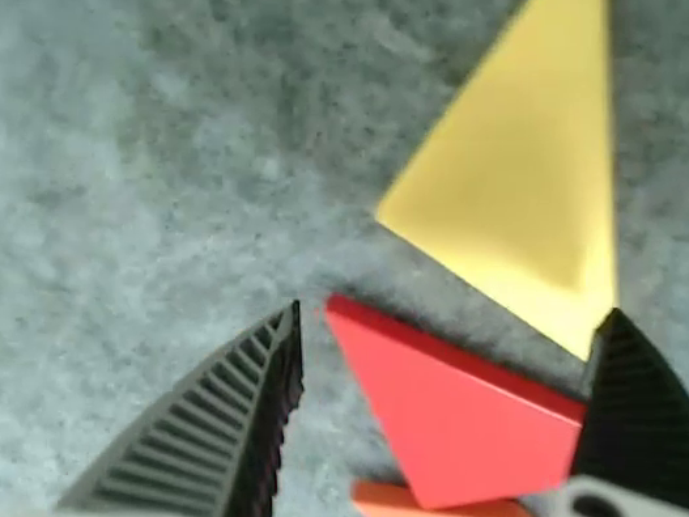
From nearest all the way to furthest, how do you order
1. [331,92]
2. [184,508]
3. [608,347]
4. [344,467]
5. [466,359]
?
[184,508] < [608,347] < [331,92] < [466,359] < [344,467]

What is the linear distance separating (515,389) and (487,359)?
0.034 ft

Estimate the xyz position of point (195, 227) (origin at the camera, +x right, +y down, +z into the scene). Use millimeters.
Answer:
(-39, -8, 156)

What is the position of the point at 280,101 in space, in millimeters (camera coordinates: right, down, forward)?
(-15, -37, 138)

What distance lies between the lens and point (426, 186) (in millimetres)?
139

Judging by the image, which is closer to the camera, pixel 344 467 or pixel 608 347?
pixel 608 347

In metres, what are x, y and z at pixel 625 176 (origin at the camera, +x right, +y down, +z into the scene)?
(0.063, -0.019, 0.132)

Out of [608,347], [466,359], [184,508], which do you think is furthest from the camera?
[466,359]

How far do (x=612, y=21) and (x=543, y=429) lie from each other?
10.0 centimetres

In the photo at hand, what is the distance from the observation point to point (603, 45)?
11.8 cm

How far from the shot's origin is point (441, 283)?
0.493ft

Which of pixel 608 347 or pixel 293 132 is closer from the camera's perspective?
pixel 608 347

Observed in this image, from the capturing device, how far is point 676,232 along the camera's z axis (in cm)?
13.5

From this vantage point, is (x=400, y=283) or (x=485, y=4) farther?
(x=400, y=283)

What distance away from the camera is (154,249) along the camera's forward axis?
6.32 inches

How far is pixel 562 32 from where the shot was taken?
4.65 inches

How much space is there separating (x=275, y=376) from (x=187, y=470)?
26 millimetres

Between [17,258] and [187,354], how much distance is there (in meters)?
0.054

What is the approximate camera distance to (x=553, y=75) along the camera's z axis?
12.3 cm

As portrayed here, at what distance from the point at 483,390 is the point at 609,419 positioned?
65mm

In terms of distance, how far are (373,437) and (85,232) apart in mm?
100

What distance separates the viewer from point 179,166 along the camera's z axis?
0.149 meters

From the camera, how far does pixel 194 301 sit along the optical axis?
165 mm
